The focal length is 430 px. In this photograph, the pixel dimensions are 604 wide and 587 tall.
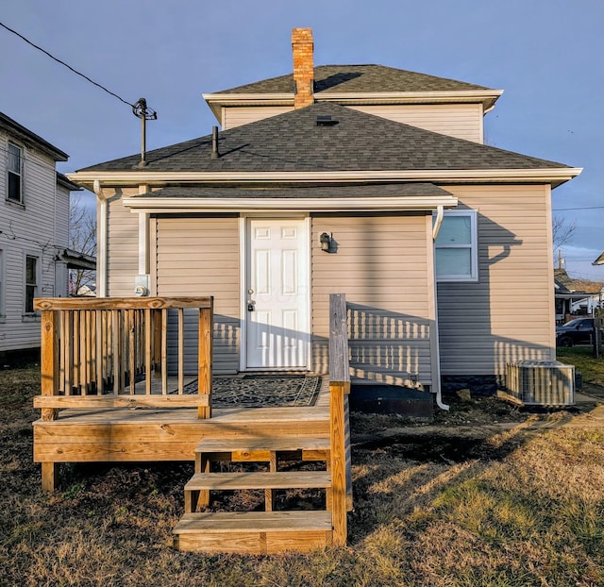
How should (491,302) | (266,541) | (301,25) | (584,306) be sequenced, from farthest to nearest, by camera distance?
(584,306)
(301,25)
(491,302)
(266,541)

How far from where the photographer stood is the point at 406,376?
218 inches

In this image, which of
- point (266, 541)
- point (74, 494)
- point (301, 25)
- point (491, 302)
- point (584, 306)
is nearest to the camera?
point (266, 541)

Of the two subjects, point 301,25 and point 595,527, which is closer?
point 595,527

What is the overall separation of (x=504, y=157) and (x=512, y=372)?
3.45 metres

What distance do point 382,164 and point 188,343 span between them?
13.0ft

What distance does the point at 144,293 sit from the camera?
5684 millimetres

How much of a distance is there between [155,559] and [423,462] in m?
2.41

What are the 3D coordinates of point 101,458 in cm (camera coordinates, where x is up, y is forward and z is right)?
(-127, 331, -155)

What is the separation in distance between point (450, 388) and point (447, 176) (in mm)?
3341

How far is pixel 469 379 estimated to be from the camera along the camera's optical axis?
268 inches

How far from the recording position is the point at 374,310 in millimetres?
5598

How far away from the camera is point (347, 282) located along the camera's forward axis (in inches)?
221

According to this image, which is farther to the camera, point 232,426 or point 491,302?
point 491,302

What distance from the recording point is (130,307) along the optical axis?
3268 mm

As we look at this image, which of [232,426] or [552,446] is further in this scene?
[552,446]

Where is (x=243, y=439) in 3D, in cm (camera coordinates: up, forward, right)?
(-111, 326, -44)

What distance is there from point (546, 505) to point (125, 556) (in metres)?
2.80

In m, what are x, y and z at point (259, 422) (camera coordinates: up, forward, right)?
(-0.99, 3.29, -0.33)

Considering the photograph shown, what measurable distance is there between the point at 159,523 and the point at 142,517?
0.52ft

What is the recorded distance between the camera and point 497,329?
680cm

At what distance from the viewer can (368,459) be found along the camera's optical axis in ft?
12.9

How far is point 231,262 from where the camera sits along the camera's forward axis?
223 inches
